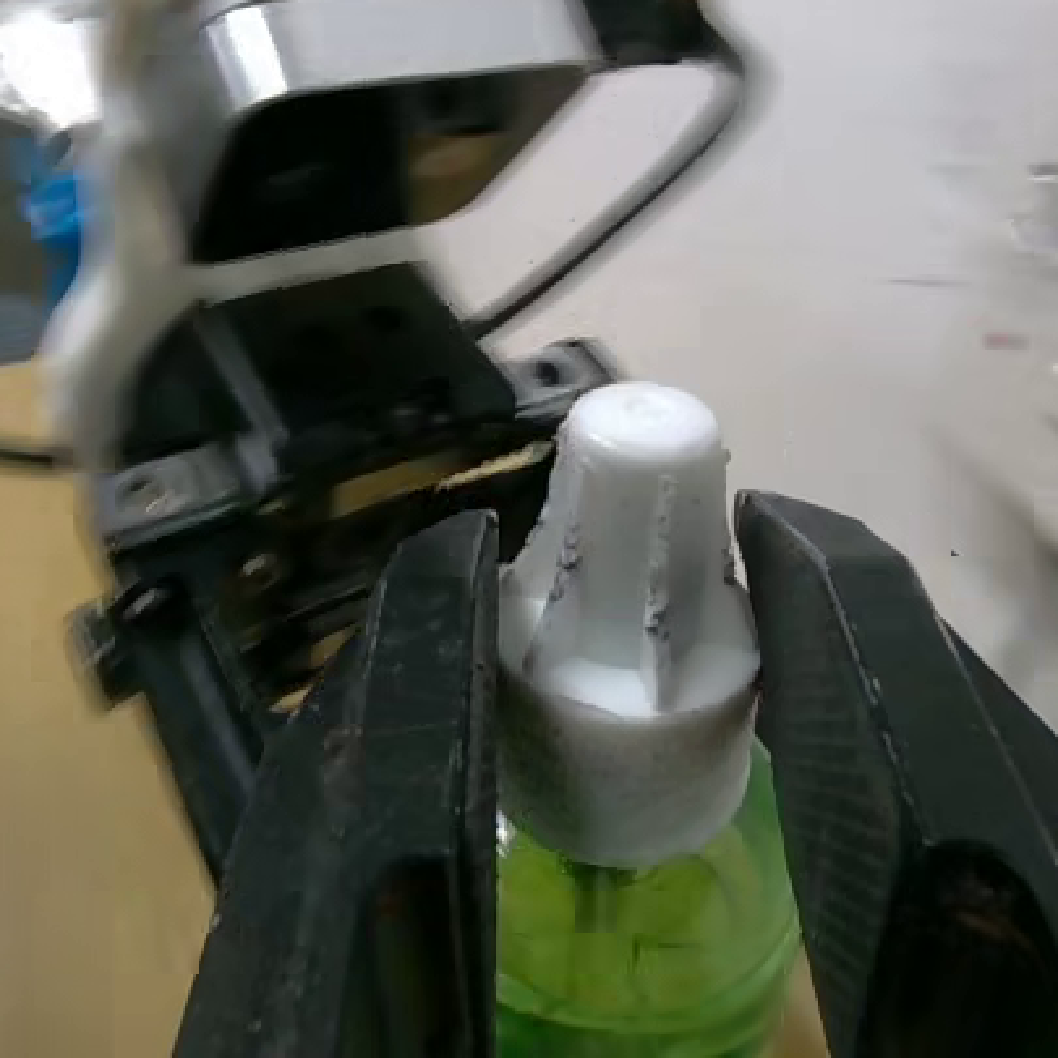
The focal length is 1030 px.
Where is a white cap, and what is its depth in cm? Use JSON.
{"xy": [628, 654], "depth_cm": 8.8}
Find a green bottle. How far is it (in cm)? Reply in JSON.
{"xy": [623, 991], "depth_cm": 10.5}
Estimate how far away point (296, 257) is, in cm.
13.7
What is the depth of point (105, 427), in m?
0.14
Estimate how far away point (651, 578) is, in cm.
8.5
